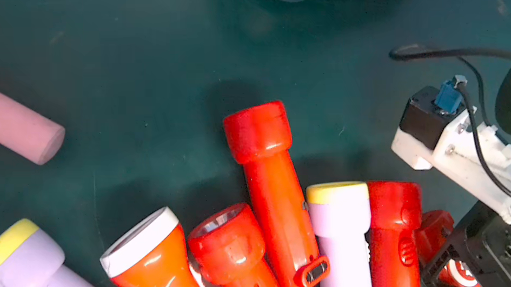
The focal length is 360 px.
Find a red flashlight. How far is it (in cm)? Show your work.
Pixel: (257, 128)
Opposite edges: (253, 205), (301, 192)
Apparent size = √((301 − 253)² + (205 − 192)²) = 50 px
Actual size ≈ 3.4 cm
Depth = focal length × actual size ÷ apparent size = 360 × 3.4 ÷ 50 = 24.5 cm
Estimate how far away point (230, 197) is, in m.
0.268
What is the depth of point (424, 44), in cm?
35.3
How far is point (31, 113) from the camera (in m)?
0.216
